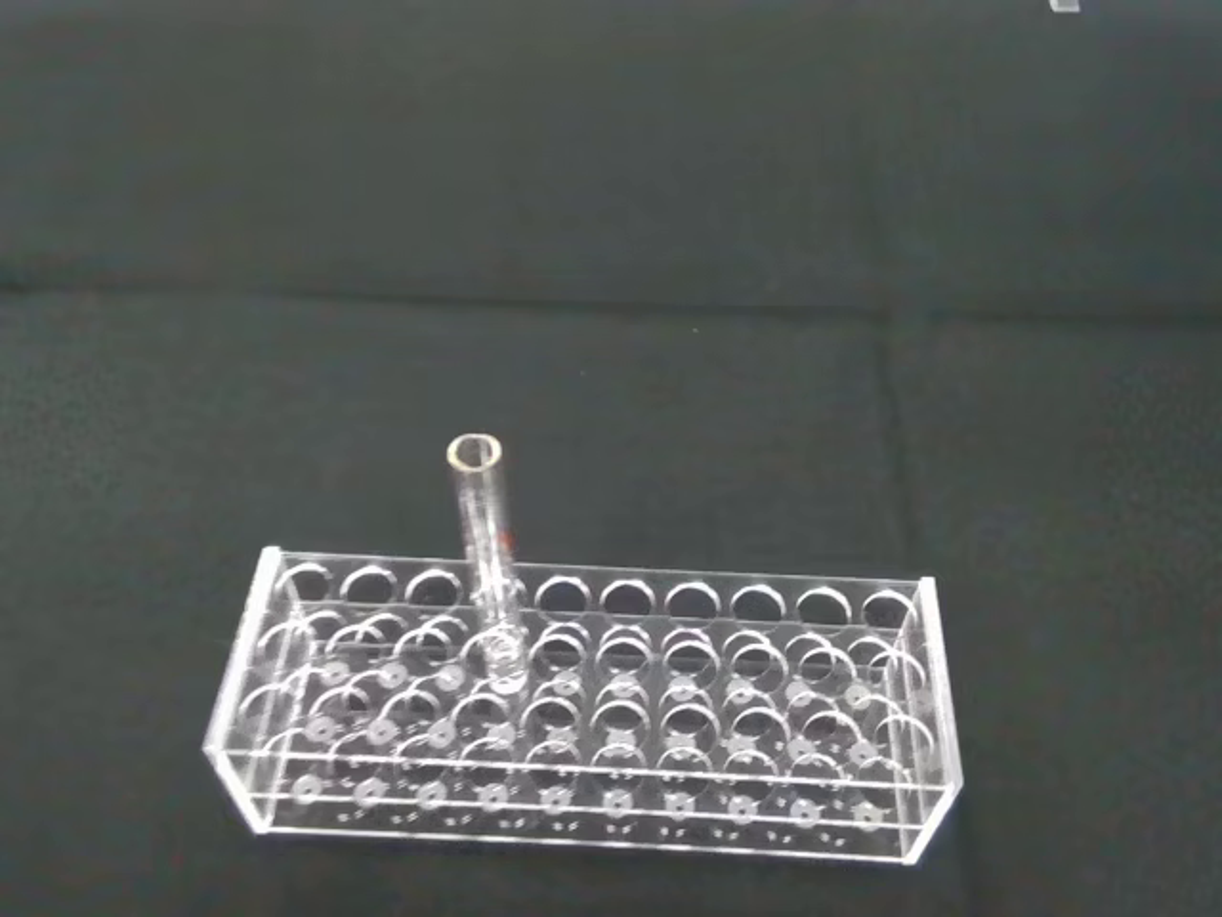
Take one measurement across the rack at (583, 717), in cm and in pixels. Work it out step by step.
Actual span: about 25.1 cm
Edges: (237, 627), (946, 661)
Apparent span = sqrt((946 - 237)^2 + (661 - 627)^2) = 710 px
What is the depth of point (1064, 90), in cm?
75.6
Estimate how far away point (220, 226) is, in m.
0.669
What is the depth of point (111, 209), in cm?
67.6
